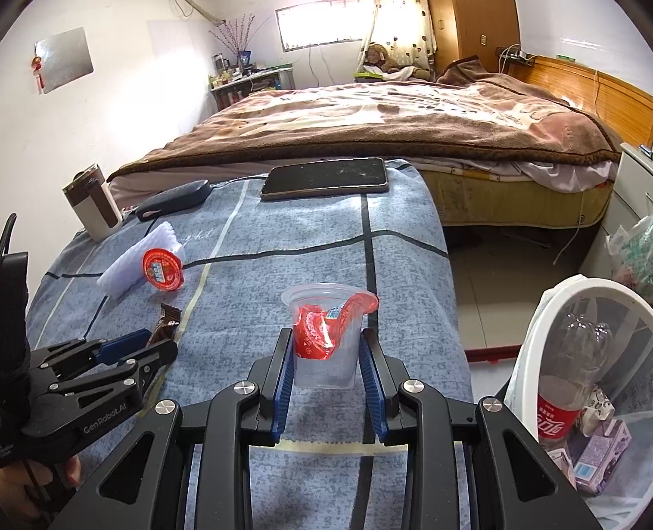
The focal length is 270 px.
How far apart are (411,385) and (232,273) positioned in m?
0.194

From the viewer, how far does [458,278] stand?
82.5 centimetres

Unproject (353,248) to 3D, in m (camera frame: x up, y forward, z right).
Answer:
(0.014, 0.219, 0.022)

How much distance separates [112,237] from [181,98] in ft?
6.526

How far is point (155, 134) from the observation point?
55.64 inches

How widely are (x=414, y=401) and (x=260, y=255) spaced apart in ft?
0.651

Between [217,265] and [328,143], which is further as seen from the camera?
[328,143]

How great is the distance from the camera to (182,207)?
346mm

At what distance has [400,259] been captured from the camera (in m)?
0.196

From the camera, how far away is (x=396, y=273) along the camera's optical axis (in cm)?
18.9

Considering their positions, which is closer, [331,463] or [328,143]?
[331,463]

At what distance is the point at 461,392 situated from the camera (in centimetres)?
12.7

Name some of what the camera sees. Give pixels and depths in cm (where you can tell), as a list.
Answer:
- red-labelled bottle (563, 395)
- white mesh bin (537, 314)
- clear plastic cup (326, 305)
- crumpled red foil lid (313, 335): 10.3 cm

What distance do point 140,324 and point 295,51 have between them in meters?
2.840

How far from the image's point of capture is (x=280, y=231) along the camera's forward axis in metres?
0.262

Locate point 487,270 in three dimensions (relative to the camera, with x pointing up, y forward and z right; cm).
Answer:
(-1.6, 82.5, 57.5)

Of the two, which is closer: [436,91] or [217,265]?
[217,265]

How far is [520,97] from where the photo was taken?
0.804 m
